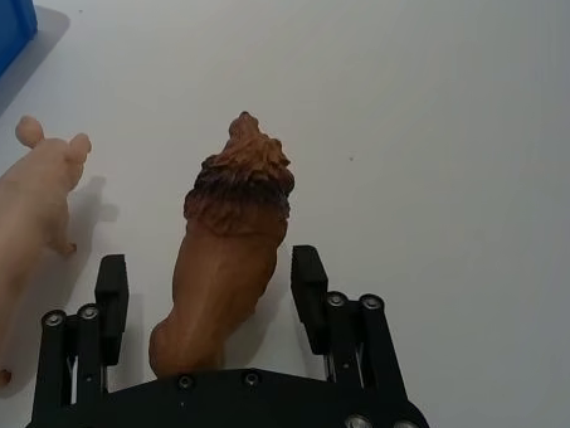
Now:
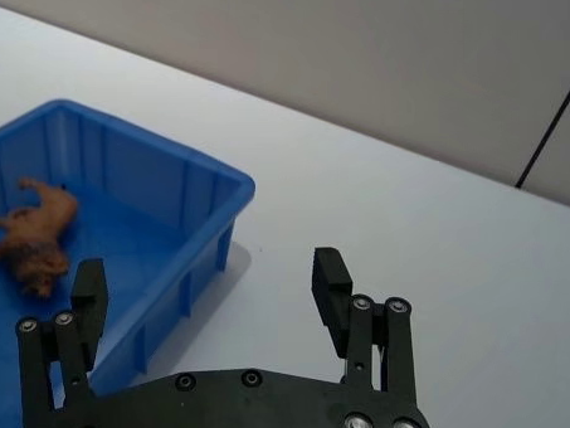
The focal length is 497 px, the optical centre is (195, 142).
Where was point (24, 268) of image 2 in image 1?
out of view
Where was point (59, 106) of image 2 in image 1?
out of view
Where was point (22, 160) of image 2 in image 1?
out of view
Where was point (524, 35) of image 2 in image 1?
out of view
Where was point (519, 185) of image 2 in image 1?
out of view
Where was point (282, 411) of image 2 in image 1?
on the gripper
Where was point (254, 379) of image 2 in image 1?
on the gripper
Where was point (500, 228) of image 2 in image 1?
out of view
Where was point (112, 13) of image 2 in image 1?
out of view
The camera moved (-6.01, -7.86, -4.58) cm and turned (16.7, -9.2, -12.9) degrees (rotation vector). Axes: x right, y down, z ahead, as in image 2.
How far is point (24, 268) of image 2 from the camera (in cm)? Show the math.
Same point in image 1: out of view, so can't triangulate
Estimated depth ≈ 29.6 cm
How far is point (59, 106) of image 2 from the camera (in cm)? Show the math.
Same point in image 1: out of view, so can't triangulate
Estimated depth ≈ 37.9 cm
